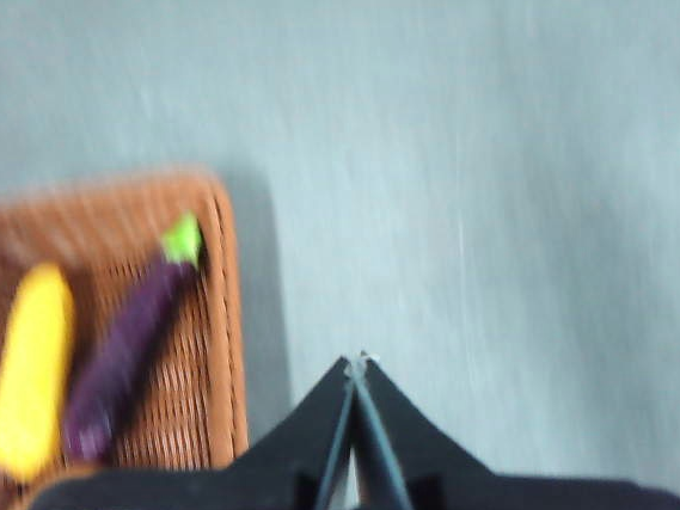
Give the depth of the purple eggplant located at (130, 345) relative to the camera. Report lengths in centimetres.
The purple eggplant located at (130, 345) sits about 35.7 cm away.

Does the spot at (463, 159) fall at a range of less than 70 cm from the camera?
yes

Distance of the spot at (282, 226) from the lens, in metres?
0.436 m.

